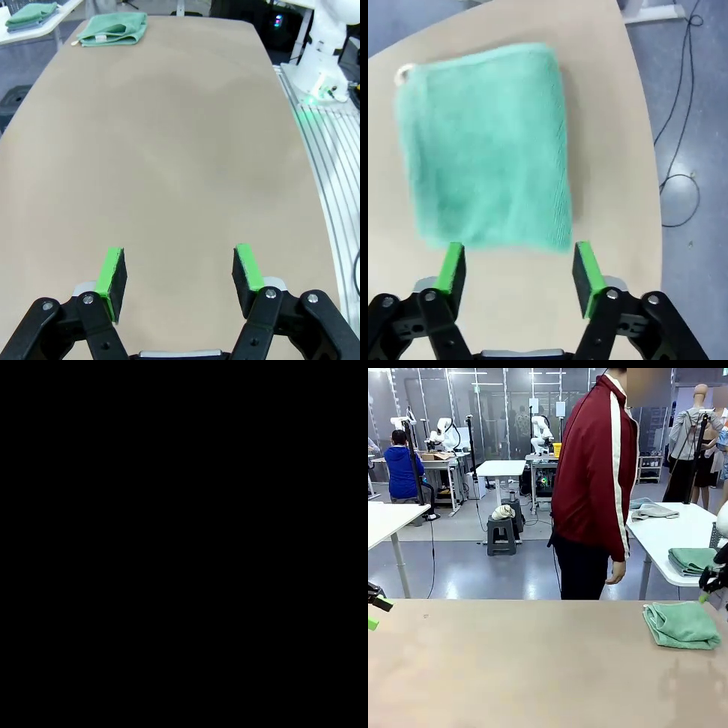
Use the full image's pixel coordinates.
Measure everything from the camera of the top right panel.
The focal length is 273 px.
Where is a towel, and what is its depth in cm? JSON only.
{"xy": [487, 143], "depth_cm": 22.7}
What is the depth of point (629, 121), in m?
0.223
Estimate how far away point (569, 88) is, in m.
0.229
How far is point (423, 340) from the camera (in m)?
0.382
